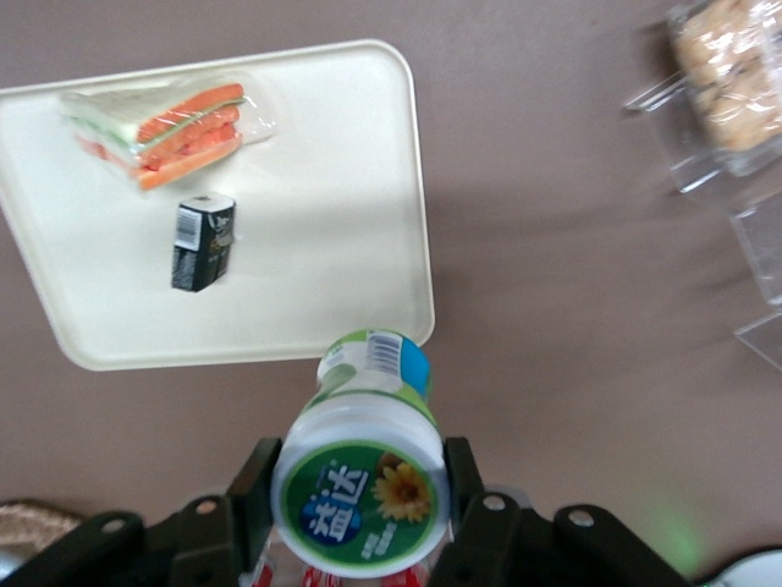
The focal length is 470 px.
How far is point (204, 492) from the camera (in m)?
0.551
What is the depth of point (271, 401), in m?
0.497
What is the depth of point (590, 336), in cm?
44.3
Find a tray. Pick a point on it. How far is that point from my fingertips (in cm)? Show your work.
Where the fingertips would meet: pixel (366, 456), depth ~ 15.5 cm
Tray: pixel (330, 251), depth ~ 42.9 cm
Ahead = object depth - fingertip depth = 42.9 - 15.5 = 27.4 cm
Right of the fingertips ~ -5.0 cm
Down from the fingertips ~ -9.2 cm
Straight-line distance = sqrt(ahead**2 + right**2 + down**2) = sqrt(27.4**2 + (-5.0)**2 + (-9.2)**2) = 29.3 cm
